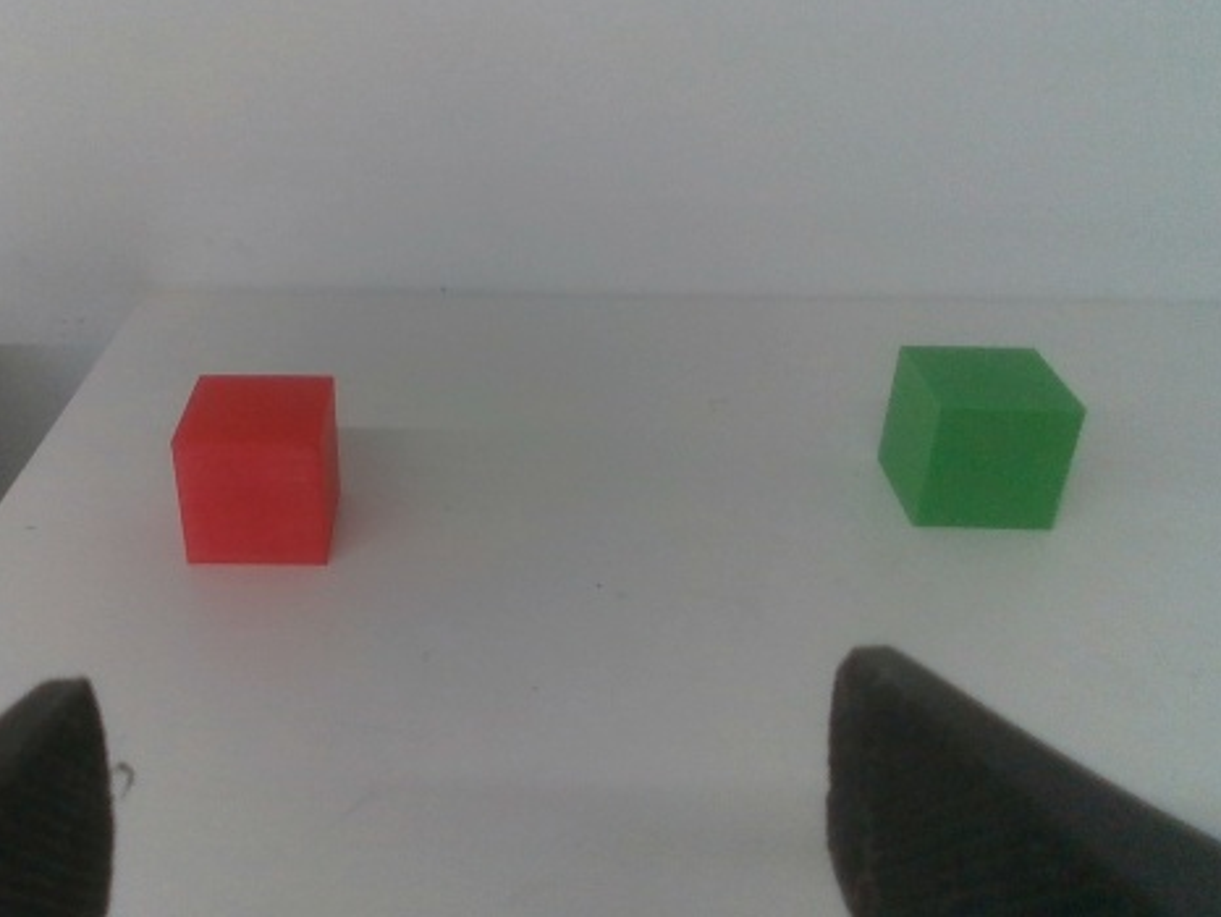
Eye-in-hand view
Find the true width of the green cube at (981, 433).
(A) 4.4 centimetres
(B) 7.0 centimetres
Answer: B
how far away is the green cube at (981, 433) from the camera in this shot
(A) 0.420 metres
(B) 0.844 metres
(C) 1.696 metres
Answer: A
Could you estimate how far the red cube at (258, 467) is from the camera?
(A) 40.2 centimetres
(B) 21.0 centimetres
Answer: A
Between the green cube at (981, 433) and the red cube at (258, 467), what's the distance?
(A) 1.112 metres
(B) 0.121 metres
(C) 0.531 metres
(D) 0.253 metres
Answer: D
